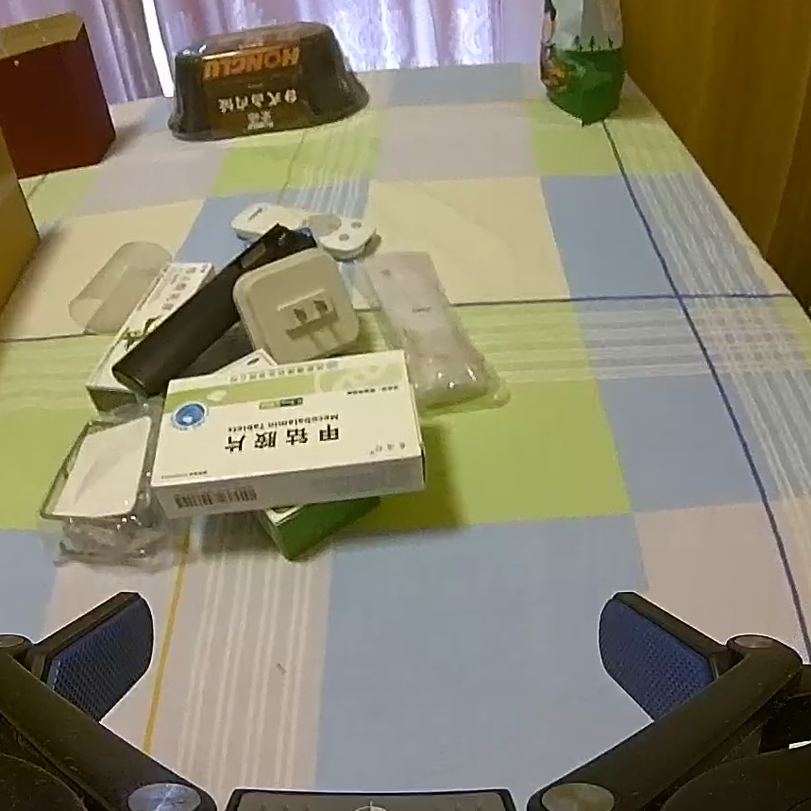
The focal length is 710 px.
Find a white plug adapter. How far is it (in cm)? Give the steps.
Location: (295, 304)
Edge pixels: (247, 331), (348, 293)
Apparent size = sqrt((348 - 247)^2 + (331 - 293)^2) = 108 px
True size ≈ 6.3 cm
Depth = focal length * true size / apparent size = 710 * 6.3 / 108 = 41.4 cm
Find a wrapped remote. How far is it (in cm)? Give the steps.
Location: (430, 328)
Edge pixels: (393, 343), (457, 313)
Apparent size = sqrt((457 - 393)^2 + (343 - 313)^2) = 71 px
True size ≈ 4.4 cm
Depth = focal length * true size / apparent size = 710 * 4.4 / 71 = 44.0 cm
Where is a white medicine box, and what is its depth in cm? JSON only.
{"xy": [289, 435], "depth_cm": 31.4}
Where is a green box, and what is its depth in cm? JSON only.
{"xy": [315, 523], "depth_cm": 32.9}
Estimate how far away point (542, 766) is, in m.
0.26
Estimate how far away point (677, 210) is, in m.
0.51
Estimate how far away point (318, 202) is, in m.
0.56
